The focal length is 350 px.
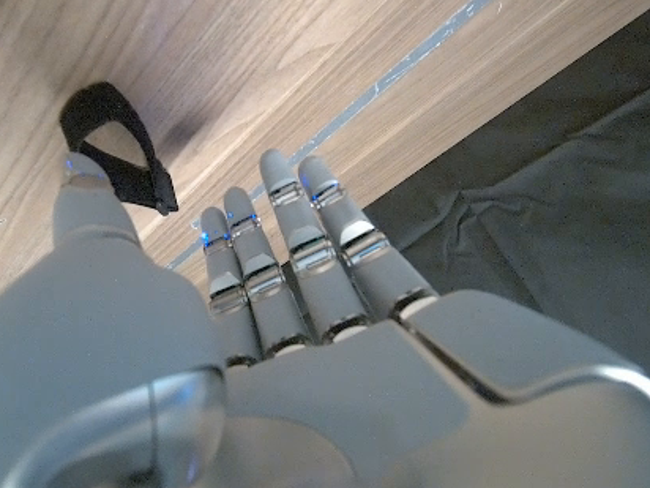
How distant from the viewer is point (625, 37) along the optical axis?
0.49 m

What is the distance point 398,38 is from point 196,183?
17.0 centimetres

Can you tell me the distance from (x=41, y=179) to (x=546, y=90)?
1.815ft

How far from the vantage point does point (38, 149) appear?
0.16 meters

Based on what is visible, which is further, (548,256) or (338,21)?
(548,256)

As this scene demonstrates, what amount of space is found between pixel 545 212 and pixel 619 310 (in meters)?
0.12

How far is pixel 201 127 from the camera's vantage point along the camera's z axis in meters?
0.22

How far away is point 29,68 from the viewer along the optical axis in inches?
5.02

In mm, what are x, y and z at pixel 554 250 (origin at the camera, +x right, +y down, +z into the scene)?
(264, 9, 492)

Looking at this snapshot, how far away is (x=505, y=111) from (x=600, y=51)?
0.10 meters

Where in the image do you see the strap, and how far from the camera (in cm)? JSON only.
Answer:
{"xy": [117, 147], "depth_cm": 18.7}

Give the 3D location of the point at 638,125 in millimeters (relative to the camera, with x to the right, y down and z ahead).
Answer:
(331, -116, 478)

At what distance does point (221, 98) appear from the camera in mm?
208

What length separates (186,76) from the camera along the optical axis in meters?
0.18

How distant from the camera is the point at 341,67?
0.826ft

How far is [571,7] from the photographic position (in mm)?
372

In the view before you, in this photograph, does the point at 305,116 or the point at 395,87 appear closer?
the point at 305,116

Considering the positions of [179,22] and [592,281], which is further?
[592,281]
